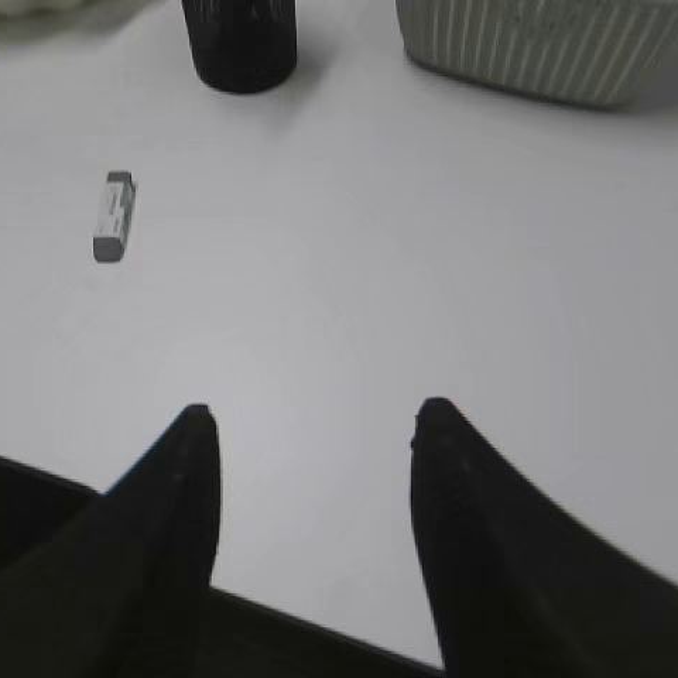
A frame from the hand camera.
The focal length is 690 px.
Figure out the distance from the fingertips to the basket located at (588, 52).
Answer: 0.402 meters
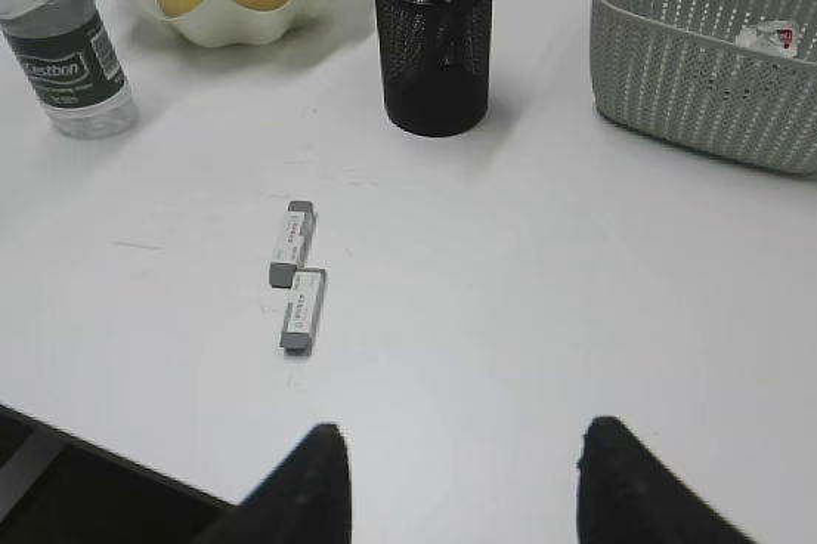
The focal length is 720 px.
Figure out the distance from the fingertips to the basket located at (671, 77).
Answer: 0.407 meters
